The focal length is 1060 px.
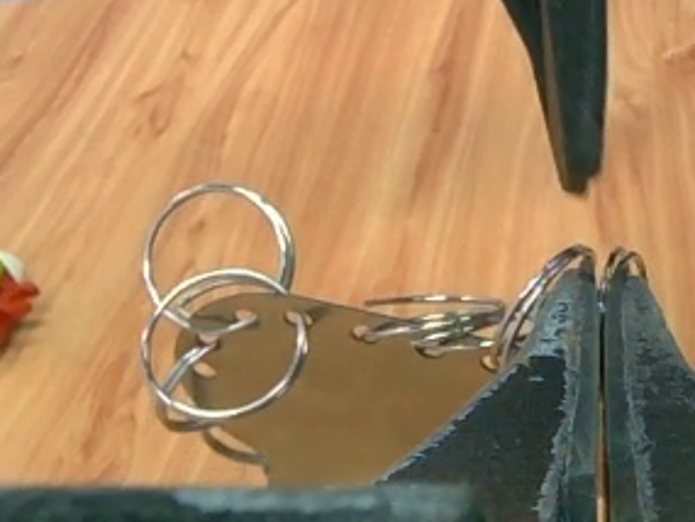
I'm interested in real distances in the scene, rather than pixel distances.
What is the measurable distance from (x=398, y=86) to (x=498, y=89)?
0.06 m

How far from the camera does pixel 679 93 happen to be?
1.716 feet

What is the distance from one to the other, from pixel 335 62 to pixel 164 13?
158mm

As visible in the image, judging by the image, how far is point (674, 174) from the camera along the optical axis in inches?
18.98

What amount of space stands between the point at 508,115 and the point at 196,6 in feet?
0.89

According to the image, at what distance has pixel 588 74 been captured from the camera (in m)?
0.15

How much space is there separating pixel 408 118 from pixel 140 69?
200 mm

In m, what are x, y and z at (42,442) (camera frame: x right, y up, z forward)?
(-0.120, -0.073, 0.486)

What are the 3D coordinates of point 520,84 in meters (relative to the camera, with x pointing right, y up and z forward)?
(0.094, 0.097, 0.571)

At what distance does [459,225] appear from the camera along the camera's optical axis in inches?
19.84

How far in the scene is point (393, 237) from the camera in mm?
510

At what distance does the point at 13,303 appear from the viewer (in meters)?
0.53

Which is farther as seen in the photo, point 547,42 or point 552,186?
point 552,186

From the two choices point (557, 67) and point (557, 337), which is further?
point (557, 67)

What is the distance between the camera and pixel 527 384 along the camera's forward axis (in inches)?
3.99

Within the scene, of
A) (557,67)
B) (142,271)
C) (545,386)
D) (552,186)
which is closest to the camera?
(545,386)

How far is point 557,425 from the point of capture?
9.1 cm
